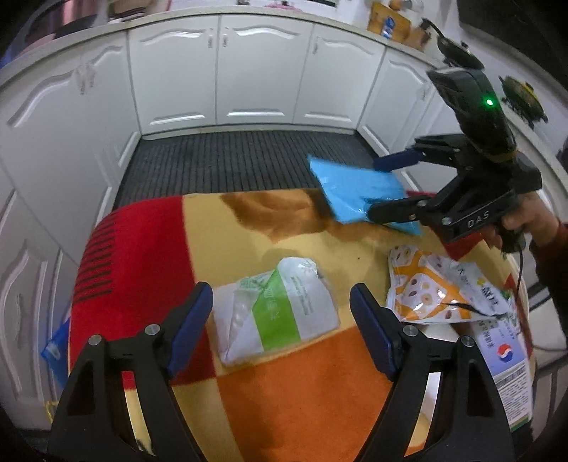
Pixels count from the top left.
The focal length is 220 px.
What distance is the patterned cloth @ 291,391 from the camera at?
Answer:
~11.3 centimeters
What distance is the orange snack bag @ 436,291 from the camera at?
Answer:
~11.1 centimeters
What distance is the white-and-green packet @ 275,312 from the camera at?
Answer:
~12.1 centimeters
